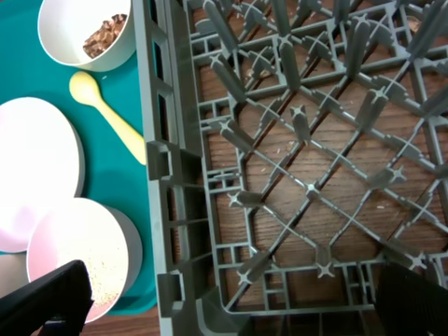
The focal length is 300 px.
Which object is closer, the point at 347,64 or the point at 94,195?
the point at 347,64

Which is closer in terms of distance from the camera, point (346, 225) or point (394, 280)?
point (394, 280)

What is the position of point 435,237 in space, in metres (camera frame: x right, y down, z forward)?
(0.177, 0.058, 0.247)

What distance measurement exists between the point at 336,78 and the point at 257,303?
22.5cm

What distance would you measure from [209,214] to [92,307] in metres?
0.160

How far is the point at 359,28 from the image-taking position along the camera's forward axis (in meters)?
0.202

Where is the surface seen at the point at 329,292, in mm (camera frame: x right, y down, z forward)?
(94, 111, 267)

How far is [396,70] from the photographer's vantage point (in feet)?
0.885

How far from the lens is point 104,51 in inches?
13.65

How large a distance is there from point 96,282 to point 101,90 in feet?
0.722

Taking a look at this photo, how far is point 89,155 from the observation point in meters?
0.364

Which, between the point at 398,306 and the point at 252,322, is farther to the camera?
the point at 252,322

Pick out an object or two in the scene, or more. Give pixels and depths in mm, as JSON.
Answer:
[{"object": "dish rack", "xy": [311, 168], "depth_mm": 286}]

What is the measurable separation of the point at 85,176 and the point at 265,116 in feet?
0.738

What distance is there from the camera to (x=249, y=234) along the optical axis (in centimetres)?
28.5

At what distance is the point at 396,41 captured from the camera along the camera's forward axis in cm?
26.1

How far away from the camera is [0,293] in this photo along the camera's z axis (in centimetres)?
31.5

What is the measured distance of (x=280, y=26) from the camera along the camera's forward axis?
275mm
